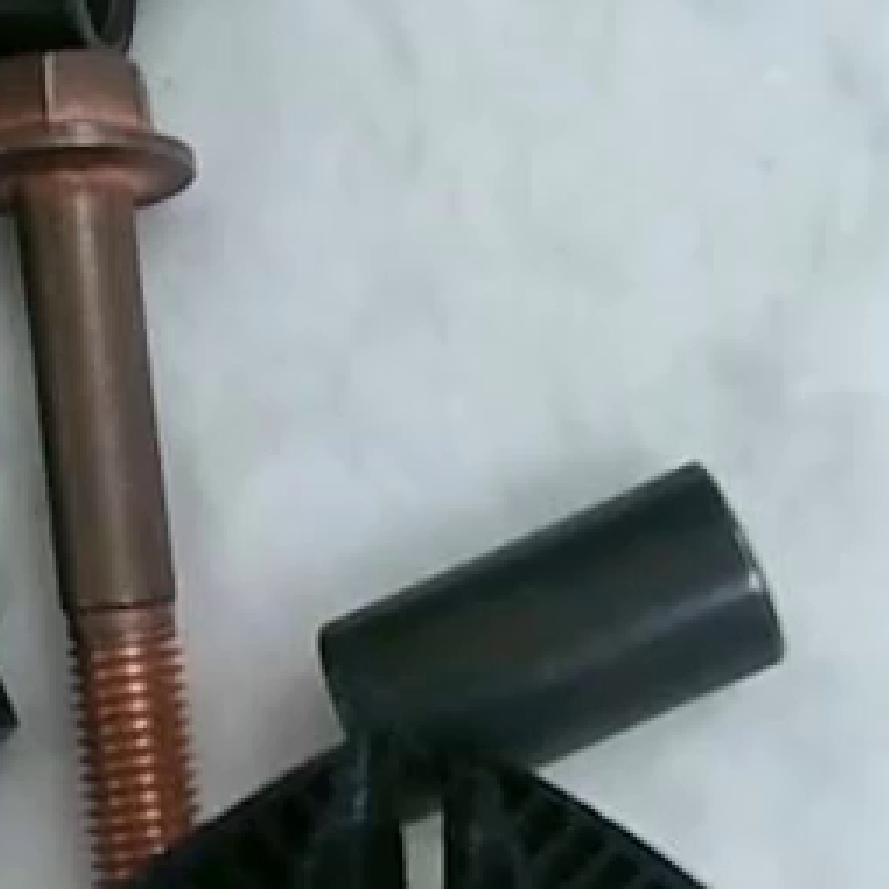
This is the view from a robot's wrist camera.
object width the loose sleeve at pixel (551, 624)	1.7 centimetres
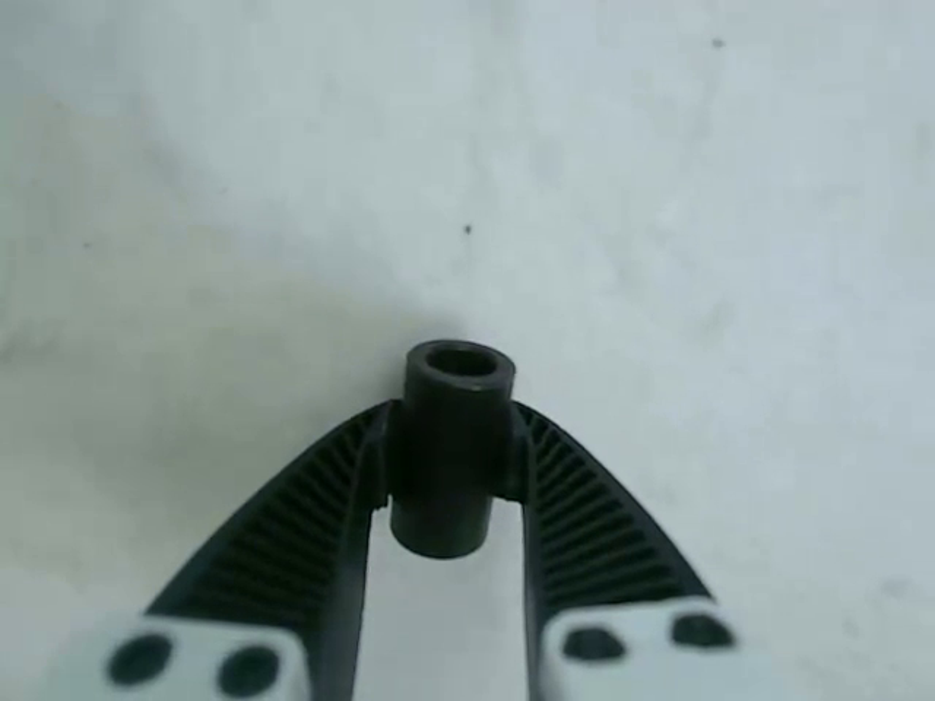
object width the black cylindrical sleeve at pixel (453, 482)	1.9 centimetres
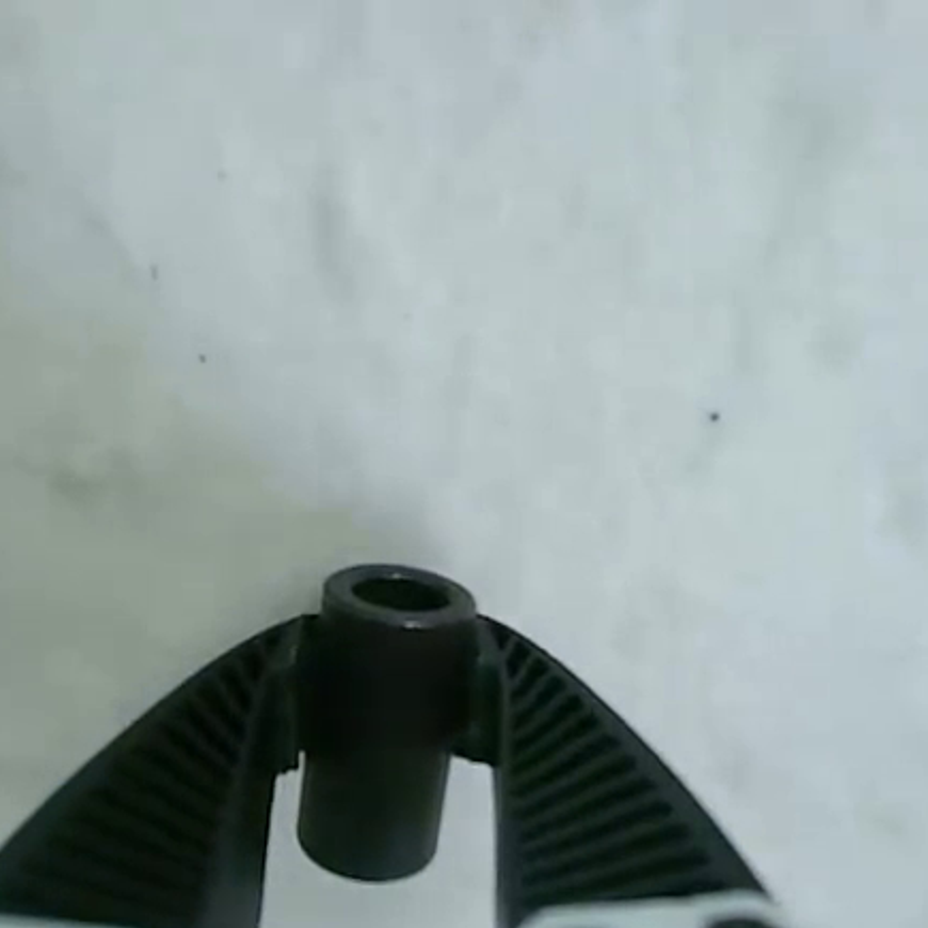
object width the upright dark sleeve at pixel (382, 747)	2.2 centimetres
